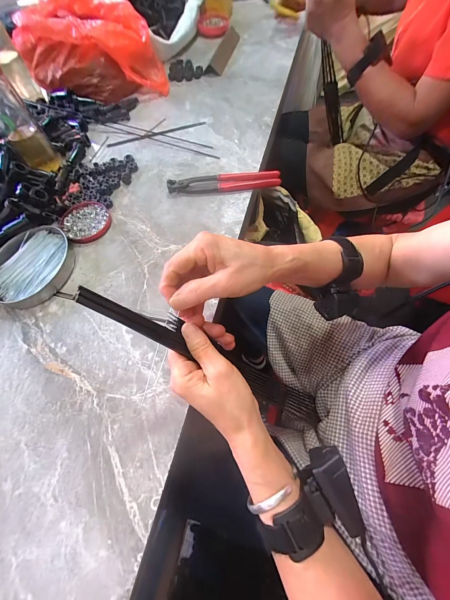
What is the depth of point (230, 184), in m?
0.464
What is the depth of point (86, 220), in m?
0.445
